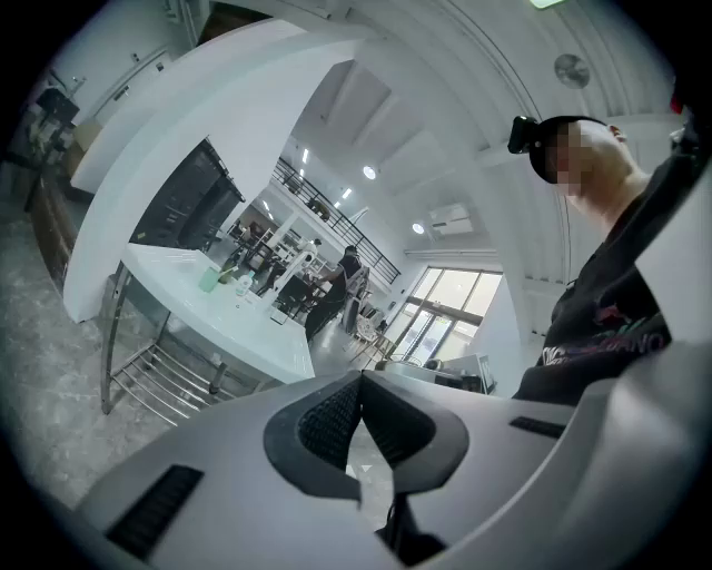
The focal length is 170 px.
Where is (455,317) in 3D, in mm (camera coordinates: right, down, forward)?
(2728, 863, 4233)

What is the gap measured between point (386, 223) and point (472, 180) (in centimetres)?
553.2

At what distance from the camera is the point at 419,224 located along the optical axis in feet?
19.168

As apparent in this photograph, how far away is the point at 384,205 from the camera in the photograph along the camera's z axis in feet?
19.960

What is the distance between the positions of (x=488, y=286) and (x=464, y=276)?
0.904 m

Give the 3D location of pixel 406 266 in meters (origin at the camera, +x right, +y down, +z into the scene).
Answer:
(2.083, -0.844, 6.866)

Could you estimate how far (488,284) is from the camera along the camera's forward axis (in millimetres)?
3967

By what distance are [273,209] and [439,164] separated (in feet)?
17.767

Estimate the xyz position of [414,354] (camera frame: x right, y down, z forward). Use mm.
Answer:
(1672, 1980, 4565)

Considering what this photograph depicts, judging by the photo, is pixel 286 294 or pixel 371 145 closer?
pixel 286 294

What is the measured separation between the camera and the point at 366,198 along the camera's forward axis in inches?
230.66

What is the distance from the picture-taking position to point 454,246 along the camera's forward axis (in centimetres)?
492.7

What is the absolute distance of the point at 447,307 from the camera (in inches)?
179.80

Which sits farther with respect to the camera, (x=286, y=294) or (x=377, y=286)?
(x=377, y=286)

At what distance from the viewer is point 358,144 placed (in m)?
4.560

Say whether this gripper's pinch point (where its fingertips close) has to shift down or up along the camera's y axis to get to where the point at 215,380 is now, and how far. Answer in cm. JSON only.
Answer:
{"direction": "down", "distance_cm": 37.8}

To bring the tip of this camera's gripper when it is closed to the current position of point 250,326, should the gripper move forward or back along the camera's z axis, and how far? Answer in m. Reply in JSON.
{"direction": "forward", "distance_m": 0.468}

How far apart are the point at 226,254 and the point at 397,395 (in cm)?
407.0

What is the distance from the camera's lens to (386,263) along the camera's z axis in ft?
22.112

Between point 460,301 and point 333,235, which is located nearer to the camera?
point 460,301

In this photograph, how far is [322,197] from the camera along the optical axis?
5.840 m

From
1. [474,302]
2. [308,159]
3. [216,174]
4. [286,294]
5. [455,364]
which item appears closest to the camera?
[455,364]

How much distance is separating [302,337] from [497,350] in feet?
12.662

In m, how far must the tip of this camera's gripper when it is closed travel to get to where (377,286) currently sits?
6.537

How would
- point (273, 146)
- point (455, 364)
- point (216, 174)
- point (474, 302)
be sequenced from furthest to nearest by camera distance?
point (474, 302) > point (273, 146) > point (216, 174) > point (455, 364)

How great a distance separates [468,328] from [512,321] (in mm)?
1143

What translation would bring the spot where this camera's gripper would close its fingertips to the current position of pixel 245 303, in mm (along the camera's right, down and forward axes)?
(-517, 23, 573)
